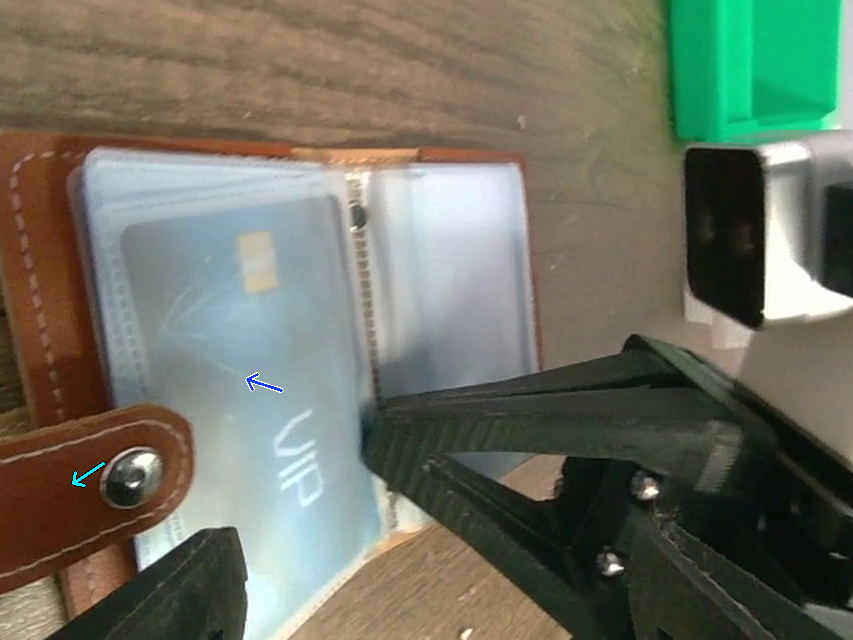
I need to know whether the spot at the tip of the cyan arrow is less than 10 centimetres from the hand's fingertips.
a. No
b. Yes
b.

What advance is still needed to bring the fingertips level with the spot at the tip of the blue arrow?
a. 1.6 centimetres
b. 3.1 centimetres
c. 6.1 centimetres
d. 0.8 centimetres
b.

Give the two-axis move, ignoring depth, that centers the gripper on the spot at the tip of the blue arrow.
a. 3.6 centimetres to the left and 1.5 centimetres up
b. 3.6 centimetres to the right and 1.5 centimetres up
a.

